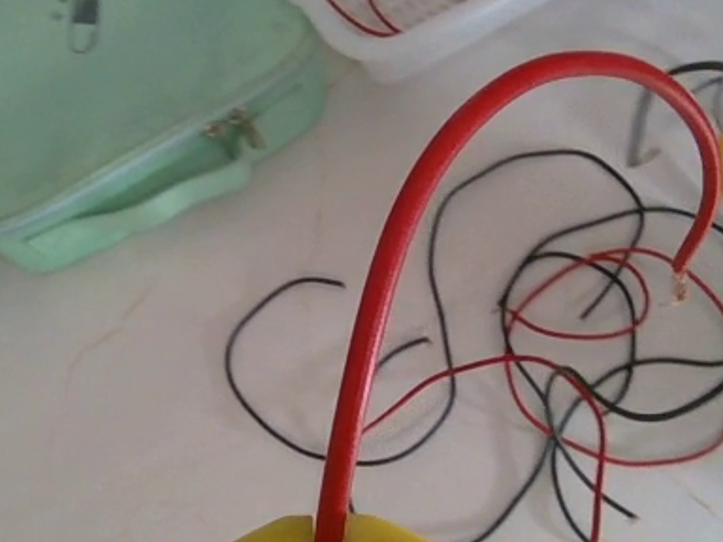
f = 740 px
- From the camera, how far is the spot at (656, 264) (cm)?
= 47.5
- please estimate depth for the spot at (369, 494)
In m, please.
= 0.442
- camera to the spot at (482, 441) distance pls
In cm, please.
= 44.8
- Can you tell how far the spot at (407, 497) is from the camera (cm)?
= 44.1
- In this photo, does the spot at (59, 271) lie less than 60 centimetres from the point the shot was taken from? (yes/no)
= Yes
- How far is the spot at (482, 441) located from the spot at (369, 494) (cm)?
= 7.5
